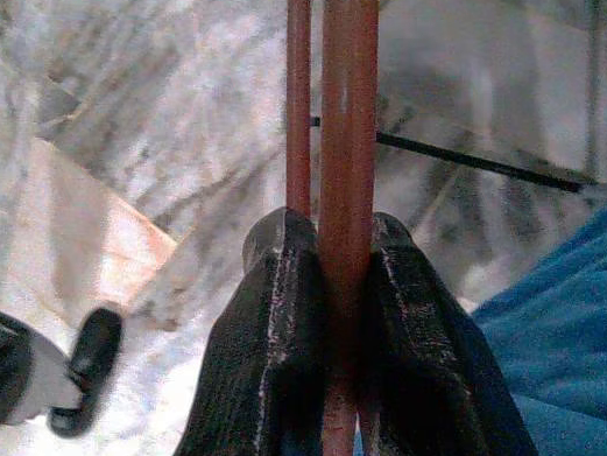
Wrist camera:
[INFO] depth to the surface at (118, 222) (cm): 76.9
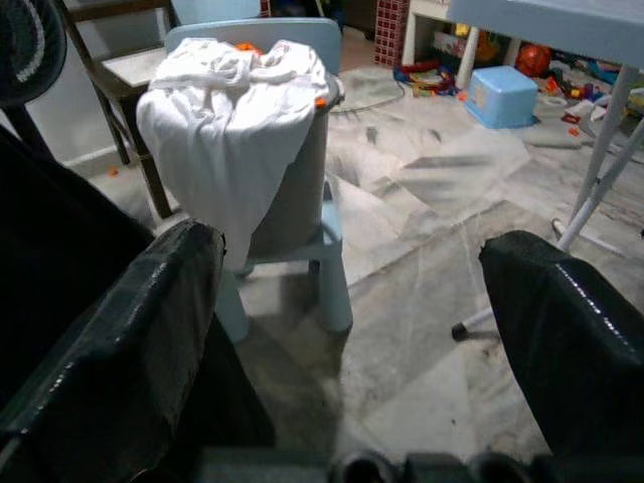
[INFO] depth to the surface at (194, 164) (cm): 60.3
